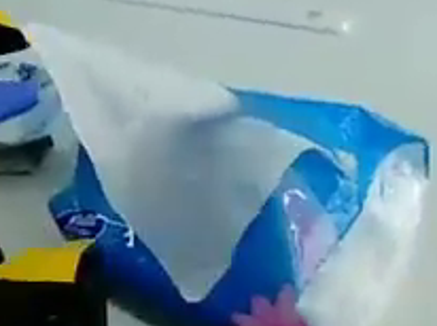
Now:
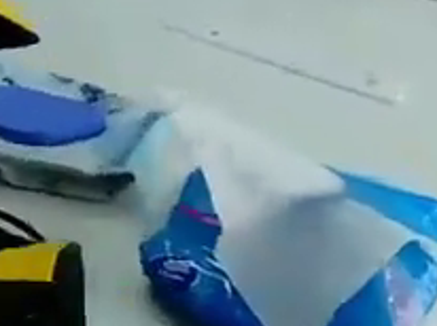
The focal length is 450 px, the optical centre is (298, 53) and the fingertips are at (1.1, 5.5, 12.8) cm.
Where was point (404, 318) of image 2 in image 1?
[307, 246]
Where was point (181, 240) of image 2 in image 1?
[85, 192]
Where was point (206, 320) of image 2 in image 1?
[115, 272]
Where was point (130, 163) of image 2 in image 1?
[49, 128]
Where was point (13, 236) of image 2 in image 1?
out of view
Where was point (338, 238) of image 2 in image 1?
[230, 160]
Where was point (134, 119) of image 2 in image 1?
[56, 85]
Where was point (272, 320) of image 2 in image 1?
[172, 263]
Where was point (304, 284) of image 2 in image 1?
[203, 218]
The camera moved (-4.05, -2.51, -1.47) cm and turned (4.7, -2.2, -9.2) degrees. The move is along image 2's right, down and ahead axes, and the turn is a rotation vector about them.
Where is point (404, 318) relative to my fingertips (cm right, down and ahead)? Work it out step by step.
Match in image 1: (307, 246)
Lens distortion: too large to triangulate
Depth by eye ≈ 13.6 cm
Right of the camera ≈ 3.7 cm
Down from the camera ≈ 9.4 cm
From the fingertips = (right, down, depth) − fingertips = (3.7, 9.4, 13.6) − (1.1, 5.5, 12.8) = (2.6, 3.9, 0.8) cm
Is that point where the fingertips would close? no
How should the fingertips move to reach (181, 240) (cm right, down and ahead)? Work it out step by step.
Match in image 1: (85, 192)
Lens distortion: too large to triangulate
Depth by eye ≈ 17.6 cm
Right of the camera ≈ -5.0 cm
Down from the camera ≈ 8.0 cm
From the fingertips = (right, down, depth) − fingertips = (-5.0, 8.0, 17.6) − (1.1, 5.5, 12.8) = (-6.1, 2.5, 4.8) cm
Is that point where the fingertips would close? no
